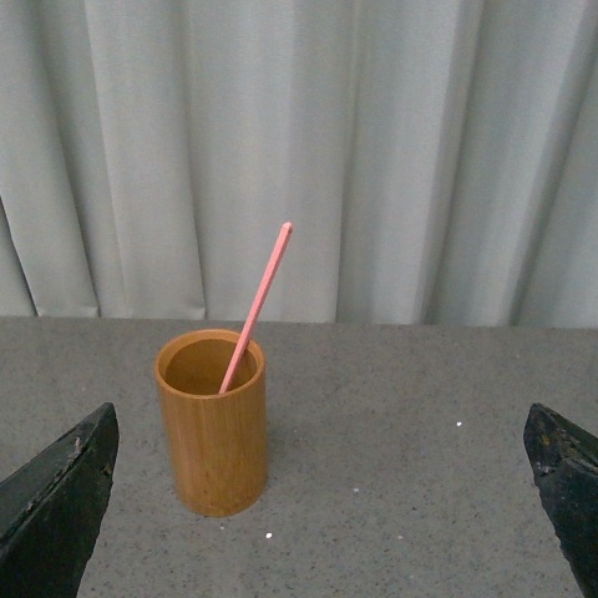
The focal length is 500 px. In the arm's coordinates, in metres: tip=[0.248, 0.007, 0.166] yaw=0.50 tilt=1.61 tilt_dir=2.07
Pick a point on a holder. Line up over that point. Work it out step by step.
Holder: at (212, 424)
Going straight down, the gripper lands: below the image
Offset right in the image ≈ -0.054 m
Offset up in the image ≈ 0.188 m
Image right, in the arm's axes = (cos(yaw), sin(yaw)) = (cos(0.50), sin(0.50)) = (0.878, 0.479)
Image up, in the arm's axes = (-sin(yaw), cos(yaw)) = (-0.479, 0.878)
Move = offset right * image right + offset up * image up = -0.054 * (0.878, 0.479) + 0.188 * (-0.479, 0.878) = (-0.137, 0.139) m
Target = tip + move = (0.248, 0.007) + (-0.137, 0.139) = (0.111, 0.146) m
Length of the move = sqrt((-0.137)^2 + 0.139^2) = 0.195 m
Lined up before the move (within 0.02 m)? 0.195 >= 0.02, so no
